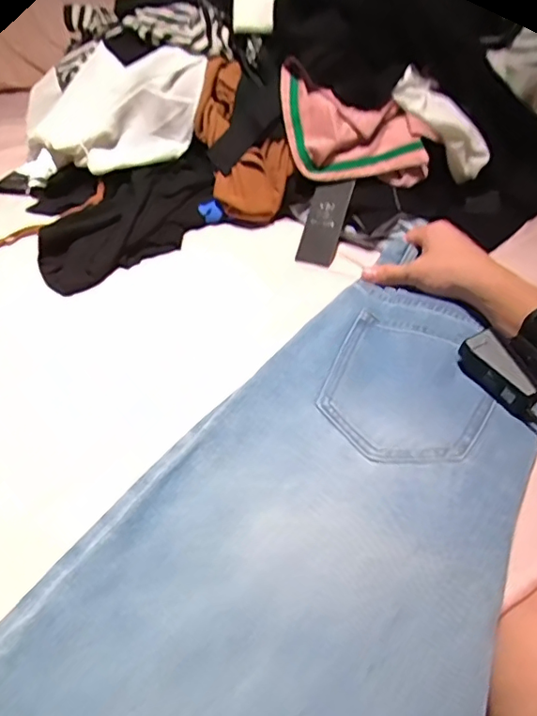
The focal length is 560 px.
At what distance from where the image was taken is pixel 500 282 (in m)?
0.490

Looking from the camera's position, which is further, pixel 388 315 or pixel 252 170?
pixel 252 170

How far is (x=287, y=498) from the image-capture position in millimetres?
413

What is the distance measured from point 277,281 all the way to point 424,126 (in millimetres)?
255

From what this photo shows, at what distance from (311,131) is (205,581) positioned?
0.531 metres

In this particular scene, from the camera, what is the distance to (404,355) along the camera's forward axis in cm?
49.5

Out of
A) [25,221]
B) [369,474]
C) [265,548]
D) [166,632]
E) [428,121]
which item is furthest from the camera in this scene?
[25,221]

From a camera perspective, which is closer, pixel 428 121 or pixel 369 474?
pixel 369 474

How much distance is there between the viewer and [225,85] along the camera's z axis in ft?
2.408

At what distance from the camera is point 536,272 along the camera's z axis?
27.07 inches

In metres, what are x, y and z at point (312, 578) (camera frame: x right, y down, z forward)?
(0.028, 0.140, 0.356)

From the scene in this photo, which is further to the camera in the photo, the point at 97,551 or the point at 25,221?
the point at 25,221

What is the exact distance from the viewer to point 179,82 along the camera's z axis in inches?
28.72

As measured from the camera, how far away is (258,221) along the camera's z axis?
71.6 centimetres

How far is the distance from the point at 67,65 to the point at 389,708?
3.089 feet

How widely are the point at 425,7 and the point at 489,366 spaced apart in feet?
1.511

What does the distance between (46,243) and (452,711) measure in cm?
60.1

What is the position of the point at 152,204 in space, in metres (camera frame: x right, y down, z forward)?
(-0.148, -0.196, 0.717)

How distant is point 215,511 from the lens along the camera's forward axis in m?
0.404

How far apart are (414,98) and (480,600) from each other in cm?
56.7

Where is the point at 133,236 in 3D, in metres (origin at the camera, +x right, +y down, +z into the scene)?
(-0.163, -0.147, 0.678)

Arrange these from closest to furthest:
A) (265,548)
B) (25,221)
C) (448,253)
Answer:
1. (265,548)
2. (448,253)
3. (25,221)

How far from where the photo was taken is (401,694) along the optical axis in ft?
0.976
